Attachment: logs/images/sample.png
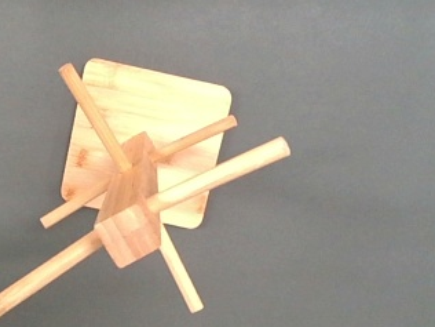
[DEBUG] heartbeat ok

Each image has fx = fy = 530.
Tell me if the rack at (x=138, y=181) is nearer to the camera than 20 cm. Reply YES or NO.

NO

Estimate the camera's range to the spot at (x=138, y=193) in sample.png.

~27.9 cm

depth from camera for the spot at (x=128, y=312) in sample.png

~62.2 cm

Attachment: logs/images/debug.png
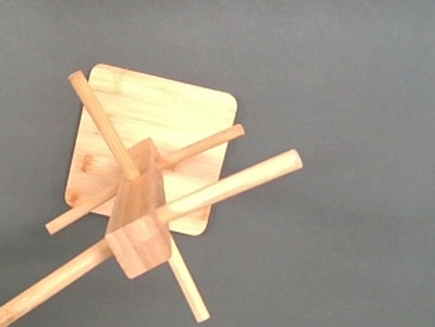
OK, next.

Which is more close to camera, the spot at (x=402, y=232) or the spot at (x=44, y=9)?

The spot at (x=44, y=9)

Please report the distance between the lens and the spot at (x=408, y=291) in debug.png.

~66.1 cm

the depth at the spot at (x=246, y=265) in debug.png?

~63.0 cm

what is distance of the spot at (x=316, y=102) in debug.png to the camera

~61.5 cm

